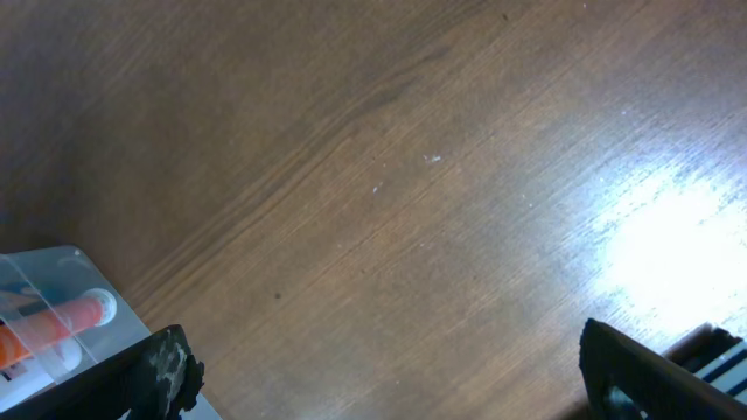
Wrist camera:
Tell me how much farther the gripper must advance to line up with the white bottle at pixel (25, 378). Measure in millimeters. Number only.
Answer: 145
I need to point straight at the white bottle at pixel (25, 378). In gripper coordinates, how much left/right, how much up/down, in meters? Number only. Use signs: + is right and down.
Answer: [-0.279, 0.179]
